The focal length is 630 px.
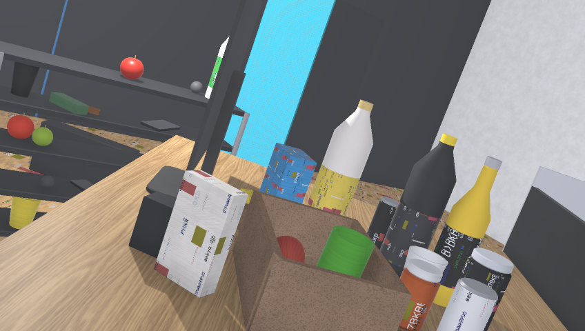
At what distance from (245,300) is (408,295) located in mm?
235

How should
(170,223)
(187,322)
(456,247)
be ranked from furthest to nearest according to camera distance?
(456,247), (170,223), (187,322)

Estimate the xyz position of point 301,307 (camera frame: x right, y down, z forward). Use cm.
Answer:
(1.2, 19.0, 85.1)

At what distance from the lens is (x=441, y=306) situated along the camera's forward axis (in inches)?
48.61

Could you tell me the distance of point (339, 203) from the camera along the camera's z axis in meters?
1.341

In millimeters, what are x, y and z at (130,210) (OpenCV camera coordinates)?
(-295, 82, 1152)

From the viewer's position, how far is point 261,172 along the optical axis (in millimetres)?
1774

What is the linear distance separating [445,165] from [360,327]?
1.499 feet

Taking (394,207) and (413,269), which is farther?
(394,207)

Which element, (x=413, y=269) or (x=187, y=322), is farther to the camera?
(x=413, y=269)

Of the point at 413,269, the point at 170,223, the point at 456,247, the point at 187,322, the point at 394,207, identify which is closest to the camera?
the point at 187,322

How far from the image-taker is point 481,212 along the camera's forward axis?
1203 millimetres

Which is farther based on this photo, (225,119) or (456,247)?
(225,119)

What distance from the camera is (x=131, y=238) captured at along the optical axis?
39.39 inches

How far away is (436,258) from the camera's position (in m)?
1.219

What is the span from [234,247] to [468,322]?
1.354ft

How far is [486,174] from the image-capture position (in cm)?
120.7

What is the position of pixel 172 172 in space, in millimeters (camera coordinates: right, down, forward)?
(-273, 16, 1438)

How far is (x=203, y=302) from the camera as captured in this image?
0.907 m

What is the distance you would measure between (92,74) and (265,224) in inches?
45.85

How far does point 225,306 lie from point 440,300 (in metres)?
0.502

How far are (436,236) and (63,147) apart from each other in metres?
1.183

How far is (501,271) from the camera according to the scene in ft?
3.531
